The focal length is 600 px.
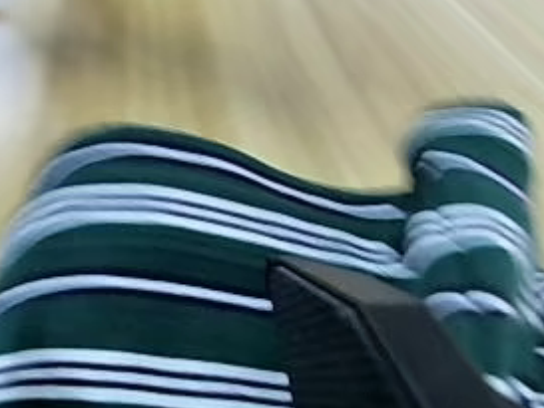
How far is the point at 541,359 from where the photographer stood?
0.16 meters

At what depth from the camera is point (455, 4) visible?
35.7 centimetres

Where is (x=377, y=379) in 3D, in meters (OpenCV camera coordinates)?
(0.011, 0.019, 0.070)

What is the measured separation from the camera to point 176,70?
272mm

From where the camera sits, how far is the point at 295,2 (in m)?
0.34

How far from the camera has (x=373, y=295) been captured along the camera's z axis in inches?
3.19

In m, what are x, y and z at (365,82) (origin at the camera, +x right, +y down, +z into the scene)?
(0.040, -0.054, 0.285)

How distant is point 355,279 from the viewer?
0.294 ft

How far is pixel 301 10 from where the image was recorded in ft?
1.09

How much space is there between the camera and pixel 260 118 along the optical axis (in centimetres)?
25.2

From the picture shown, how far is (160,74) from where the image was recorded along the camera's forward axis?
0.27 m

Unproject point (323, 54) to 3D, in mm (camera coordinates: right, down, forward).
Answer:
(23, -71, 300)
